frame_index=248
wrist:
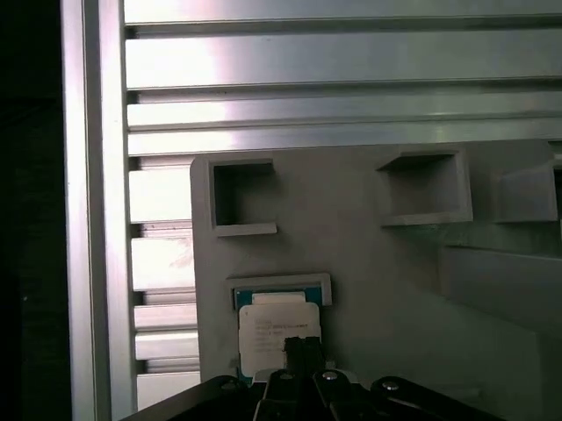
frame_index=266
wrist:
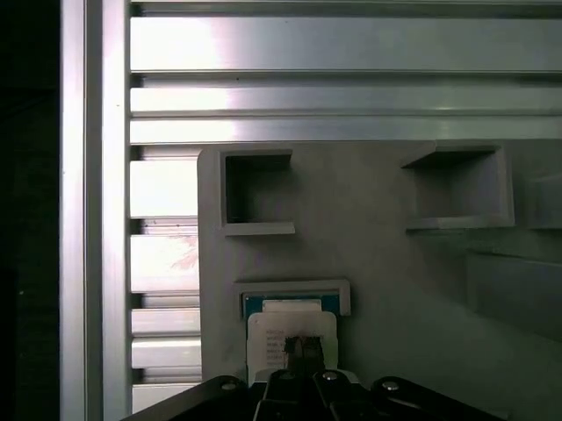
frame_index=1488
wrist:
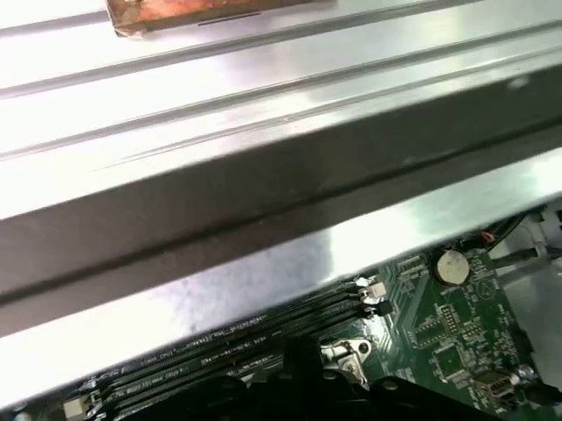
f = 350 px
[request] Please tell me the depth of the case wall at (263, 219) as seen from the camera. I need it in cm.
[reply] 4.2
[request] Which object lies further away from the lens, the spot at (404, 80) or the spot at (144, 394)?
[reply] spot at (404, 80)
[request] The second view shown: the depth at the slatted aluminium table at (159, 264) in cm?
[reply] 18.6
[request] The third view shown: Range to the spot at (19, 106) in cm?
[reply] 20.7
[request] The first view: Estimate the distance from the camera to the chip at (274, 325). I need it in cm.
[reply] 18.3
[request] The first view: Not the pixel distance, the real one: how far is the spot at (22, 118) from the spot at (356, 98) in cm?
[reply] 114.5
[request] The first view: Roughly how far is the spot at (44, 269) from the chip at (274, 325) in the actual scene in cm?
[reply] 107.5
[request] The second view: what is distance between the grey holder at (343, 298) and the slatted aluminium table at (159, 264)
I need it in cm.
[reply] 9.8
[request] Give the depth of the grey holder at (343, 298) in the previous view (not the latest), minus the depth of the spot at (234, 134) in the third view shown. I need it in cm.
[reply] -5.0
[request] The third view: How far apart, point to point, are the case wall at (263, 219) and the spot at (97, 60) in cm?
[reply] 23.4
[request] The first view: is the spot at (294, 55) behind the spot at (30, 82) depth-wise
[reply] No
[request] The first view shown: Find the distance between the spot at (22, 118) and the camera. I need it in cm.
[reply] 100.4
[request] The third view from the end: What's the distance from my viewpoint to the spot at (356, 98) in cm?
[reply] 21.1
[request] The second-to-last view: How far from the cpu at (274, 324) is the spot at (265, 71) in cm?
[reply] 13.3
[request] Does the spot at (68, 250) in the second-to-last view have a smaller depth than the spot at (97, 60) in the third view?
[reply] Yes
